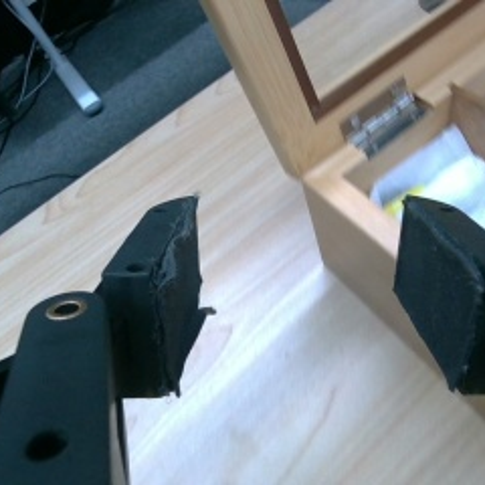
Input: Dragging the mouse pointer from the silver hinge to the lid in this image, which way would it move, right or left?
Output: left
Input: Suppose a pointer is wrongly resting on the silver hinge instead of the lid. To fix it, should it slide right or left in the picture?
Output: left
